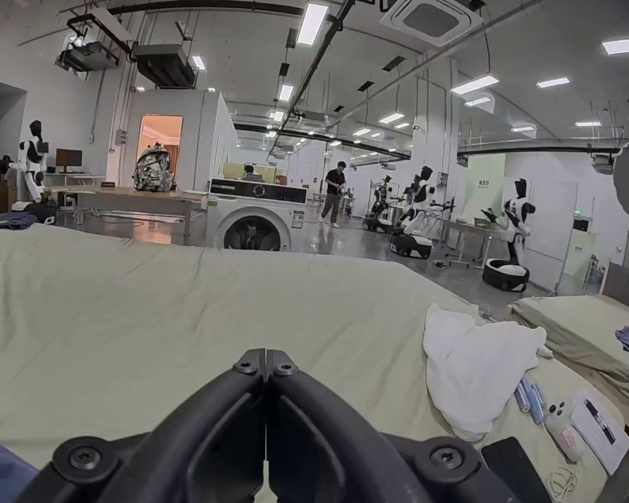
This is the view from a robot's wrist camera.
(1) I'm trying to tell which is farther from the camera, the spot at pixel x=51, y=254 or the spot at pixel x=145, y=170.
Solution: The spot at pixel x=145, y=170.
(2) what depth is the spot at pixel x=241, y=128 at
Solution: About 7.21 meters.
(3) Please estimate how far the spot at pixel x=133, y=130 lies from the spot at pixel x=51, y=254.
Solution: About 6.47 meters.
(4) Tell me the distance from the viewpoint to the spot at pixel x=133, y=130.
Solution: About 4.93 meters.
